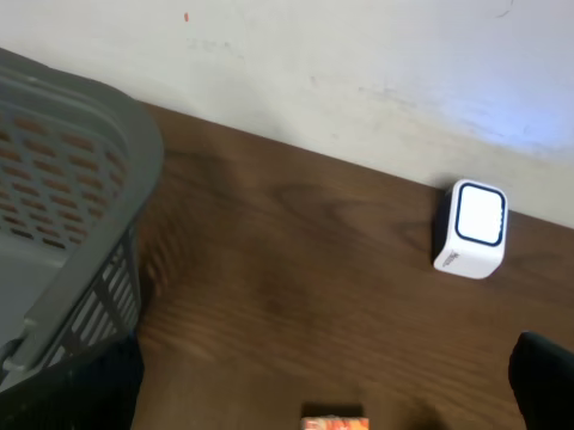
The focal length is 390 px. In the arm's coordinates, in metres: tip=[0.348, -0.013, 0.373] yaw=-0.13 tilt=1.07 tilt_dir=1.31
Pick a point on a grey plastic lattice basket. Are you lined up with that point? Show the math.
Grey plastic lattice basket: at (50, 148)
Where the gripper would land if lowered straight down: below the image
Gap right in the image ≈ -0.189 m
Gap up in the image ≈ 0.201 m
Image right, in the arm's axes = (cos(yaw), sin(yaw)) = (cos(-0.13), sin(-0.13)) = (0.992, -0.130)
Image up, in the arm's axes = (-sin(yaw), cos(yaw)) = (0.130, 0.992)
Move = gap right × image right + gap up × image up = -0.189 × (0.992, -0.130) + 0.201 × (0.130, 0.992) = (-0.161, 0.224) m
New position = tip + move = (0.348, -0.013) + (-0.161, 0.224) = (0.187, 0.211) m
Distance to move = √((-0.161)² + 0.224²) = 0.276 m
Lined up (within 0.02 m)? 0.276 ≥ 0.02, so no
